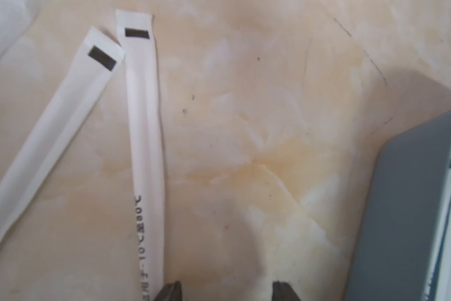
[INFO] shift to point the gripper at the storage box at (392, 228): right: 2.8 in; up: 0.8 in
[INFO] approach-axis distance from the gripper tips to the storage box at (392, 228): 0.6 in
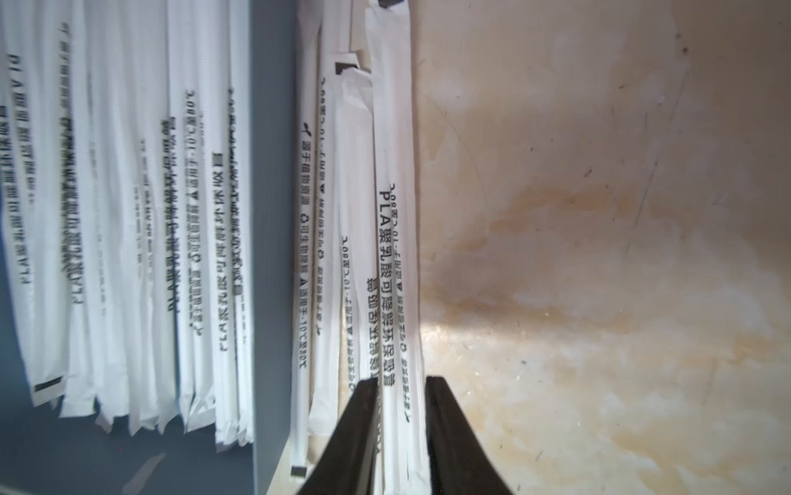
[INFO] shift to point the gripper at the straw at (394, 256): left: 0.0 in; up: 0.9 in
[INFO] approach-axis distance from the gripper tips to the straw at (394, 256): 2.2 in
